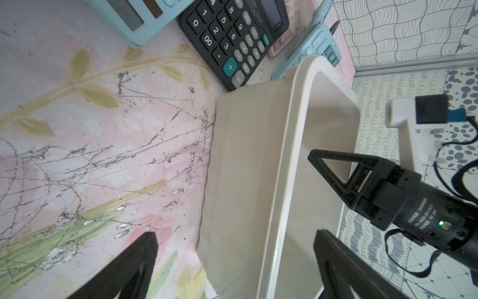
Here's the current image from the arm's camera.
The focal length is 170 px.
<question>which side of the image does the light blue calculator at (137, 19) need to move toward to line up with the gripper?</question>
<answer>right</answer>
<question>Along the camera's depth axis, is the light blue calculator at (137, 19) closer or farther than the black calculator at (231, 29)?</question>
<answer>closer</answer>
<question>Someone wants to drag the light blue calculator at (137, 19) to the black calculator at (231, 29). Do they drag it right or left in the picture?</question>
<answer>right</answer>
